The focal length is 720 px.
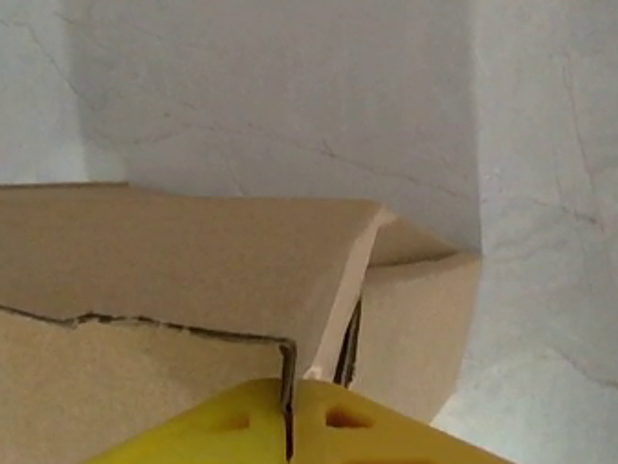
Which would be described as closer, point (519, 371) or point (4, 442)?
point (4, 442)

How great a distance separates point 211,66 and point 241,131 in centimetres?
3.1

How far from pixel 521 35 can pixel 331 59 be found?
72 mm

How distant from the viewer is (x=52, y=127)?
1.070 feet

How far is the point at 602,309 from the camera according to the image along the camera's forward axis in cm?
24.7

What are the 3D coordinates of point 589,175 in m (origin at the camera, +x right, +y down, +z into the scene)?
(0.095, -0.020, 0.248)

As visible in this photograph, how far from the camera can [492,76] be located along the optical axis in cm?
25.9

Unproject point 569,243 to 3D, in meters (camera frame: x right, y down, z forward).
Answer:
(0.089, 0.003, 0.251)

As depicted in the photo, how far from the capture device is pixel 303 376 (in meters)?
0.09

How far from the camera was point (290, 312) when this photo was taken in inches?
3.86

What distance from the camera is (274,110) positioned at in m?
0.29

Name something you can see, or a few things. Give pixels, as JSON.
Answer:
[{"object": "box", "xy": [66, 263]}]

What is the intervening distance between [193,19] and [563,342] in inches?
7.59

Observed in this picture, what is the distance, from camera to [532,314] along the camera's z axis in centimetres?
25.5

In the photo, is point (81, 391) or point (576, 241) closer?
point (81, 391)

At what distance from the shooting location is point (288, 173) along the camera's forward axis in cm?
28.6

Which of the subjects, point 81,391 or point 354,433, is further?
point 81,391
